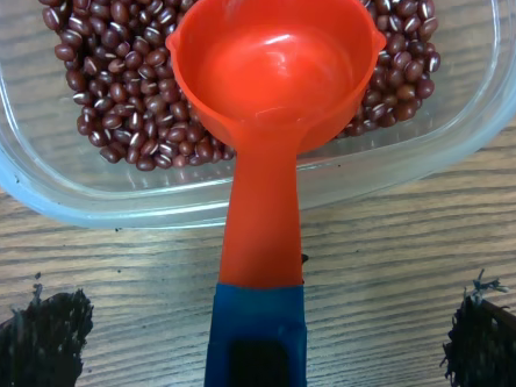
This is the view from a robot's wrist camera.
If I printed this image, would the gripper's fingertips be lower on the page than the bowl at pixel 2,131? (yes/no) Yes
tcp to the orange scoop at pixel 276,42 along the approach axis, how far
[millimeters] Around 67 mm
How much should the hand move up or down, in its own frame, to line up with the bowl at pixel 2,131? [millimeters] Up by 40 mm
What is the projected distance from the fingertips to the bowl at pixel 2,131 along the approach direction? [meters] Around 0.024 m
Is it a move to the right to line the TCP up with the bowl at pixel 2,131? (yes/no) No
